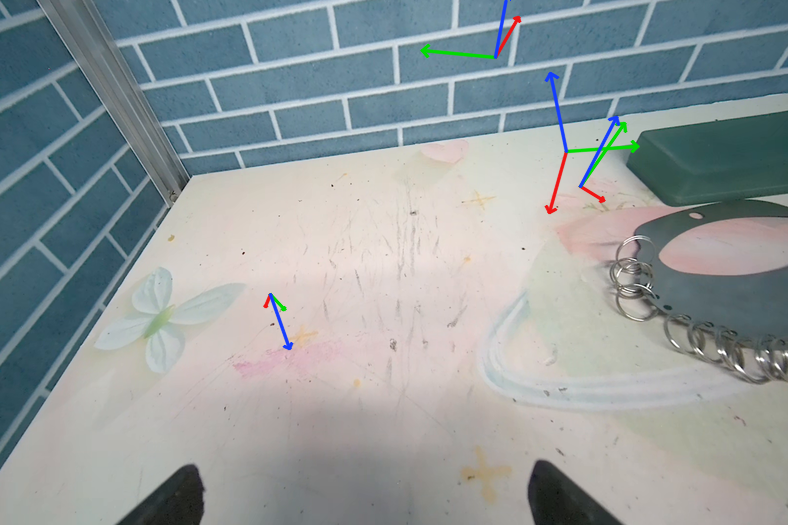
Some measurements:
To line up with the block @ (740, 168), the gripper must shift right.
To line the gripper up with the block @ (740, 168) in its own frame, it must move 51 millimetres up.
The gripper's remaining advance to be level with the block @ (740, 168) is 191 millimetres.
